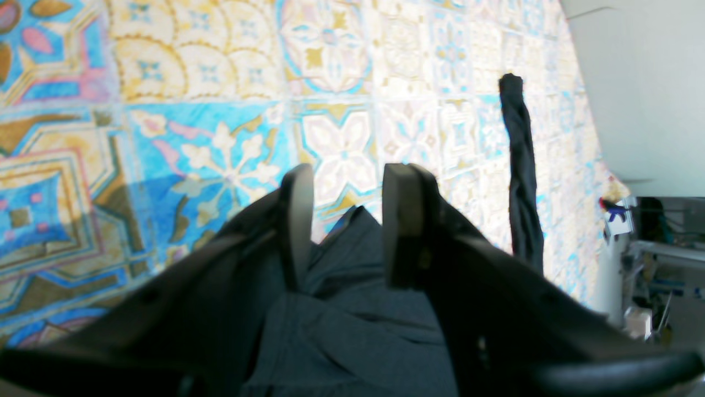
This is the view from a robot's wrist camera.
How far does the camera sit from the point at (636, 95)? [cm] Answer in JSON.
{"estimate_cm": 75.2}
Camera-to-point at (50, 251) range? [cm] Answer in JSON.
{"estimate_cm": 13.0}
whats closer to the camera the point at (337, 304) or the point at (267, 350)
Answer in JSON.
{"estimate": "point at (267, 350)"}
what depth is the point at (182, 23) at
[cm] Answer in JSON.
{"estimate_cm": 16.3}
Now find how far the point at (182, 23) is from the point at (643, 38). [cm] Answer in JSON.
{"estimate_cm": 91.4}
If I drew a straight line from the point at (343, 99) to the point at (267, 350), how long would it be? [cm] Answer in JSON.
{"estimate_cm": 18.8}
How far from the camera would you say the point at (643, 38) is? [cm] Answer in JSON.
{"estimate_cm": 65.0}
